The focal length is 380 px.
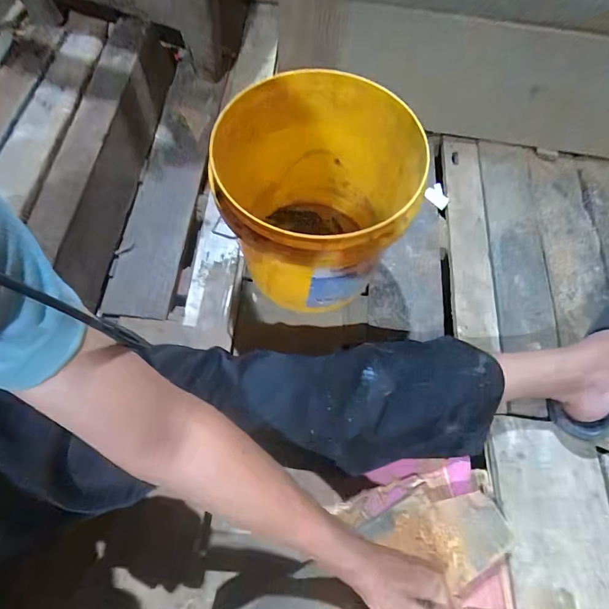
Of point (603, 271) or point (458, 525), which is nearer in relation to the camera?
point (458, 525)

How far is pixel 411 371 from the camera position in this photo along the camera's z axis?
47.7 centimetres

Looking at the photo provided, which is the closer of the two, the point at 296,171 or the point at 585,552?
the point at 585,552

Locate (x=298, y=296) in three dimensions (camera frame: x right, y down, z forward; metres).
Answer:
(-0.009, -0.012, 0.581)

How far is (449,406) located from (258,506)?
0.866 feet

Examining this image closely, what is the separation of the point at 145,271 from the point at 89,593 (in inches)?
18.40

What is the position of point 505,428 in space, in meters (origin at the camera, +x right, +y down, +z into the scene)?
(0.293, 0.180, 0.557)

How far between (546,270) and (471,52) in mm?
377

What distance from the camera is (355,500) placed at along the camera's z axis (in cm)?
52.7

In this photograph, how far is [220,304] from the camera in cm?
65.2

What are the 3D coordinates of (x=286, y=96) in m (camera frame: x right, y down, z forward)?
(-0.024, -0.270, 0.497)

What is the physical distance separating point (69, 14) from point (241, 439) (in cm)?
117.6

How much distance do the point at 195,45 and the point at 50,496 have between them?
85.9 cm

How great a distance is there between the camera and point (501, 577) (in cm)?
48.9

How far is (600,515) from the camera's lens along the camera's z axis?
0.52 m

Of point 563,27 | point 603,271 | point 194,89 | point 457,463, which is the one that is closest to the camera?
point 457,463

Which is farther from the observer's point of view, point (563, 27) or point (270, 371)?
point (563, 27)

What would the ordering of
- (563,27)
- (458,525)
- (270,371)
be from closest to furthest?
(270,371) → (458,525) → (563,27)

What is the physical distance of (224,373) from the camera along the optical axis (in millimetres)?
414

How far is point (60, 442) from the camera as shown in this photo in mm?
351

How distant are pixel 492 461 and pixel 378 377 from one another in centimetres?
24.1

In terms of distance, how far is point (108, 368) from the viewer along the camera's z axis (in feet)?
0.86

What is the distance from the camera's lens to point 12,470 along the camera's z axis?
1.106 ft
